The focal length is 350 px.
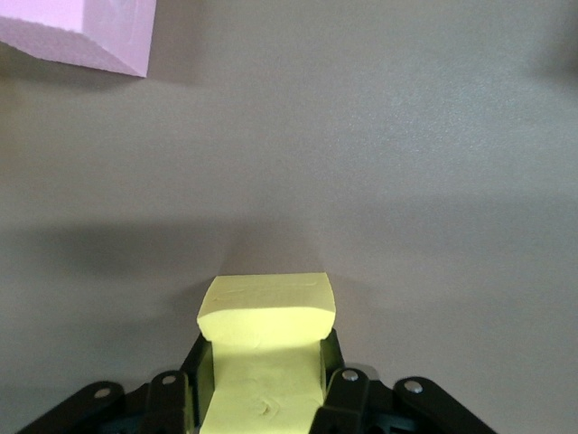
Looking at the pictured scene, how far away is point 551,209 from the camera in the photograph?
0.635ft

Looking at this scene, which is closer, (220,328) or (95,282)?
(220,328)

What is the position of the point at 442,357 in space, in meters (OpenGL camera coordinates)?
(0.089, -0.082, -0.204)

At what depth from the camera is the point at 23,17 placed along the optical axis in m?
0.128

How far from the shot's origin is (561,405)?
20.6cm

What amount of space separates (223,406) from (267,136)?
13.2cm

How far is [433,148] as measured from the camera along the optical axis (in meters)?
0.191

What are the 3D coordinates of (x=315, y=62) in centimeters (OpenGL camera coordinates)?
(1.3, 8.4, -18.7)

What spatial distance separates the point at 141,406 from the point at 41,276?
0.451ft

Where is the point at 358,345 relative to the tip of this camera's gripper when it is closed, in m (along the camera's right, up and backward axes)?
(0.050, -0.015, -0.040)

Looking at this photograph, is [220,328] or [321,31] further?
[321,31]

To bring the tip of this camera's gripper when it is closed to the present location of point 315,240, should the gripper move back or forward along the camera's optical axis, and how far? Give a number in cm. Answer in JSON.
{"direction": "forward", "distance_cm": 3.3}

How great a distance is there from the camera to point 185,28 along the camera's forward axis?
0.610 ft

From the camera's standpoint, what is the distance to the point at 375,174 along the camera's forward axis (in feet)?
0.633

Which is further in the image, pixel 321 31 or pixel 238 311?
pixel 321 31

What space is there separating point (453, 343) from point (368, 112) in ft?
0.464

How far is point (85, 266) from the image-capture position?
20.0 centimetres

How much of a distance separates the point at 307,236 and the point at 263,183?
3.9 centimetres

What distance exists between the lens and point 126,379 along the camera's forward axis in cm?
20.7

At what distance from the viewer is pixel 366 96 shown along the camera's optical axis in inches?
7.43

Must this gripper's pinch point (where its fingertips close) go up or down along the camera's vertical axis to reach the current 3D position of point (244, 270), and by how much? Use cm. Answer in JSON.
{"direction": "up", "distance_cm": 3.0}

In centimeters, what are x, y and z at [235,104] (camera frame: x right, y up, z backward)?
(-3.0, 6.2, -19.0)

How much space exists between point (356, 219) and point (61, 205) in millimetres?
167

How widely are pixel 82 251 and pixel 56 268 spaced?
0.063 feet

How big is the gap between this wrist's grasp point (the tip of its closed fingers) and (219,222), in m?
0.072
